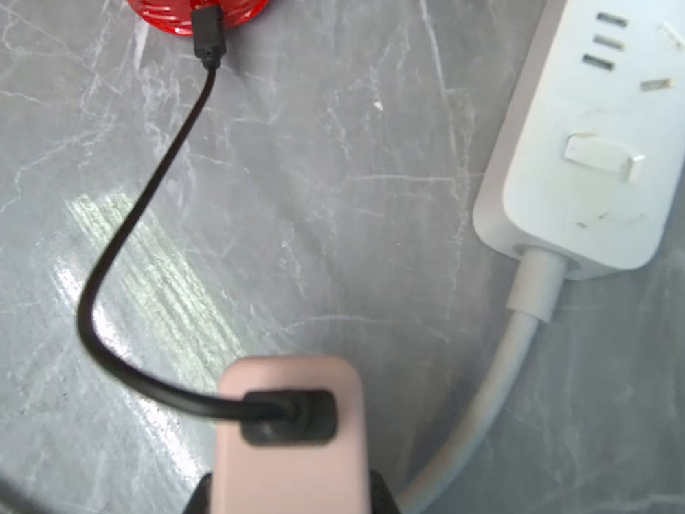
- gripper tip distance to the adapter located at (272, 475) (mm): 25
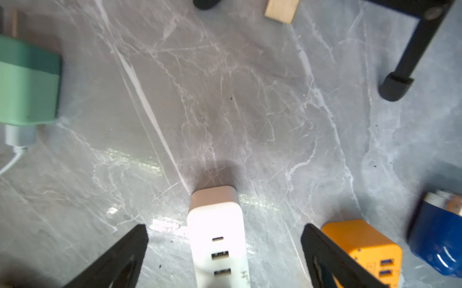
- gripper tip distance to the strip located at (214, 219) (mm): 20
